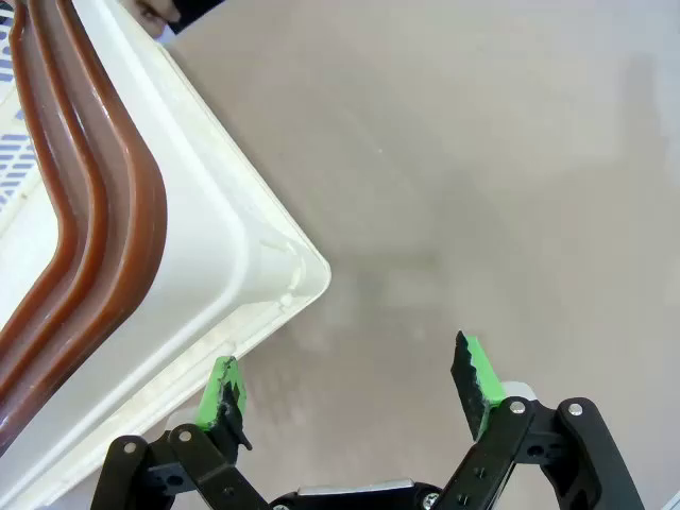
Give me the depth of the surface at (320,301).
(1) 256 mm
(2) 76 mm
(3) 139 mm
(1)
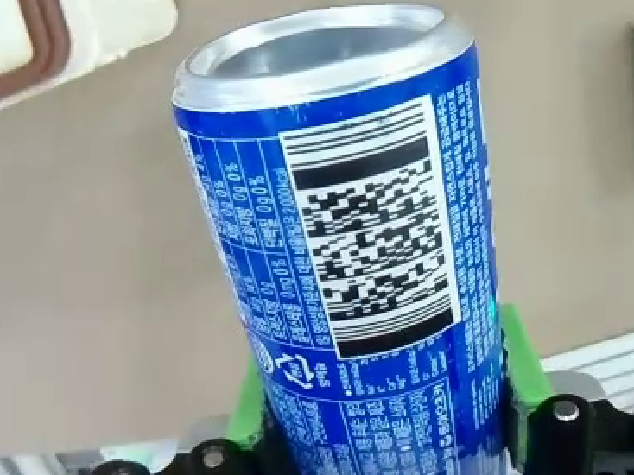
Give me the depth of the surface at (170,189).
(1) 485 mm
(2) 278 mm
(1)
